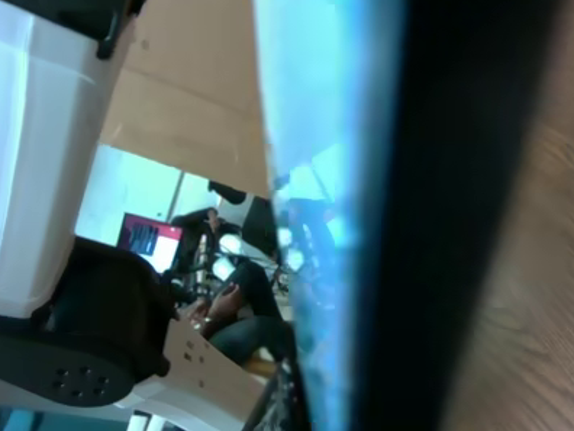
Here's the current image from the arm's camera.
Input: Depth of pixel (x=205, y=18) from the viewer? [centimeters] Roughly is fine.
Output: About 87 cm
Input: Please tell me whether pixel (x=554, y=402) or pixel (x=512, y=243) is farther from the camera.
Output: Pixel (x=512, y=243)
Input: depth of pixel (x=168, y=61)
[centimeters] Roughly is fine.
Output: About 92 cm
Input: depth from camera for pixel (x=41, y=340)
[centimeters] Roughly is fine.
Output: About 29 cm
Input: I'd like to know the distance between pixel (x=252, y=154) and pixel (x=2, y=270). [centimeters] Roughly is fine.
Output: About 75 cm
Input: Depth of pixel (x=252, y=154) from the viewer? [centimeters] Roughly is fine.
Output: About 99 cm
